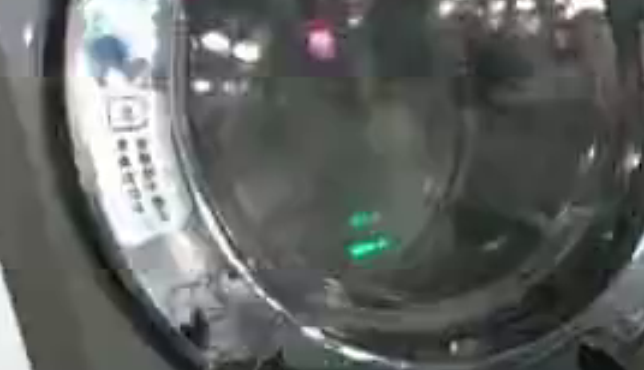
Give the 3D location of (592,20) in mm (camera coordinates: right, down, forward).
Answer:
(246, -149, 696)

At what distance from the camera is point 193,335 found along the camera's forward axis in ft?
1.963

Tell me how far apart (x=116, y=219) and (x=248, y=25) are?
196 mm

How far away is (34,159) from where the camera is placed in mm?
573

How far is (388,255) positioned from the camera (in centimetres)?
70.0

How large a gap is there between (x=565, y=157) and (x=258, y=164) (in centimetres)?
27.8

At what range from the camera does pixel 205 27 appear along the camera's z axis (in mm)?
652

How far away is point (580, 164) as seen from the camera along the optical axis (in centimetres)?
71.4

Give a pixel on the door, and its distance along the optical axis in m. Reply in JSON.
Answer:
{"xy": [378, 44], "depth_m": 0.689}

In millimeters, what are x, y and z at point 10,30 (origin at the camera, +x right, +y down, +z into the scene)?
(-212, -107, 564)

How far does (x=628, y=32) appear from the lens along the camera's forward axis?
2.262 feet

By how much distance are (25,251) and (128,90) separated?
13.6 cm

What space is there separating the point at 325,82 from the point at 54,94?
0.219 meters

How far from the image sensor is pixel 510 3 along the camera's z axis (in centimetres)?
69.2

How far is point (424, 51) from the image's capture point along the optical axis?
69.1cm
